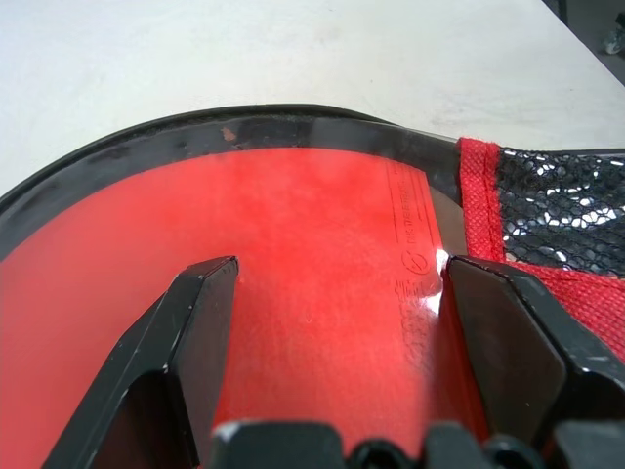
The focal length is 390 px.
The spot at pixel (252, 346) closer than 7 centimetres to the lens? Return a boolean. false
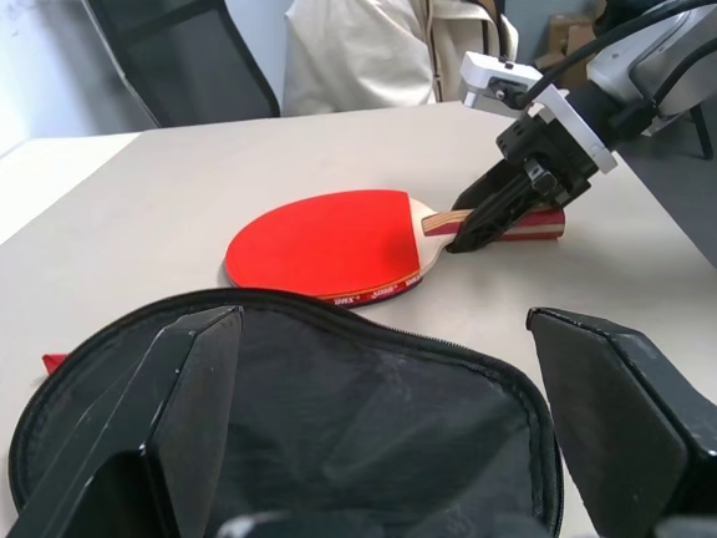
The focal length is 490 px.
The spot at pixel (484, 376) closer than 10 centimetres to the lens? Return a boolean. false
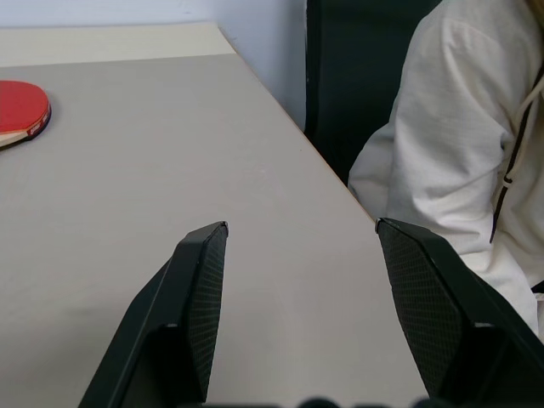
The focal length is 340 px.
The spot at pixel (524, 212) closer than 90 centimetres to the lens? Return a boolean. true
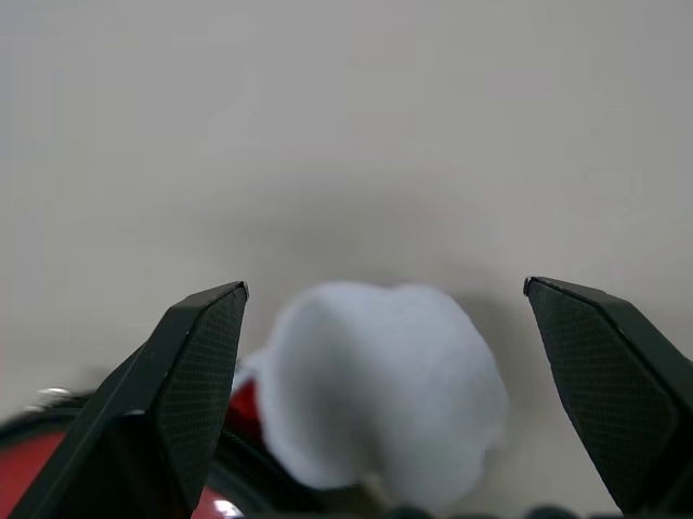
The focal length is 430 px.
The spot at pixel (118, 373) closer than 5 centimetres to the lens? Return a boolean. false
